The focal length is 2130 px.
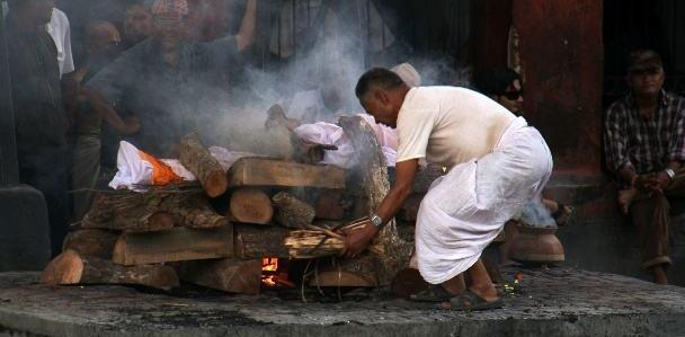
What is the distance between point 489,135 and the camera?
12.5 meters

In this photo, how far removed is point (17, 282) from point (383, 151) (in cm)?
257

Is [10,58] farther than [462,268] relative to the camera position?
Yes

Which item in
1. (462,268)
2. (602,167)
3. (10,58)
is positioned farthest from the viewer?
(602,167)

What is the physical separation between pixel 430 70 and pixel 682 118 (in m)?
2.32

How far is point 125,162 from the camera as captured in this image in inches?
529

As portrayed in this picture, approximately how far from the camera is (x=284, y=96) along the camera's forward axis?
16.7m

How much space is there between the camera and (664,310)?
1246cm

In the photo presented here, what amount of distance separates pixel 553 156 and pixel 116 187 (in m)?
5.81

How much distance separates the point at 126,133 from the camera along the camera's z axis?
54.6ft

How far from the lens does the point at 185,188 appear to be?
42.6ft

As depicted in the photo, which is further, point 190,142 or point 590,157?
point 590,157

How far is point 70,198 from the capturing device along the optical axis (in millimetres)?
16620

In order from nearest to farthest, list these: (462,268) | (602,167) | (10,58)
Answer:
(462,268) → (10,58) → (602,167)

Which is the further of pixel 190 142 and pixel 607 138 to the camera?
pixel 607 138

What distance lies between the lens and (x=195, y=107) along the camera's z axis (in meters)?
16.0

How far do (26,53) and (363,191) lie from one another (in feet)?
12.0

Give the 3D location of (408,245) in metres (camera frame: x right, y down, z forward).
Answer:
(0.41, 0.48, 13.29)

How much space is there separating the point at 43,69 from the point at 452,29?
4.27 meters

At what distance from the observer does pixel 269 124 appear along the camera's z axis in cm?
1405

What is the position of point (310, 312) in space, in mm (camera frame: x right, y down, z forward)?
(-178, 800, 11829)

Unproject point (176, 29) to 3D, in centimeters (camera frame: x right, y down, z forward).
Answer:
(-127, -106, 1633)

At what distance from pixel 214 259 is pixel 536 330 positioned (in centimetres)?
229
